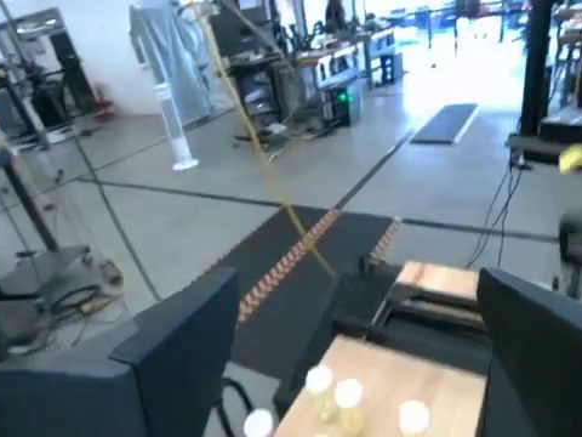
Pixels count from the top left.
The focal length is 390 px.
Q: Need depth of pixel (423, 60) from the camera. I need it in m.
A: 5.41
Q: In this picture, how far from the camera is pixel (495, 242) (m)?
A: 2.23
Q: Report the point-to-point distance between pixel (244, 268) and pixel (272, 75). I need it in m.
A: 2.85
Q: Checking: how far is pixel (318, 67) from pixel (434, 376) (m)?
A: 4.56
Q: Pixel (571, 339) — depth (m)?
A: 0.07
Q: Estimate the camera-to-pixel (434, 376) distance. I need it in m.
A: 0.45
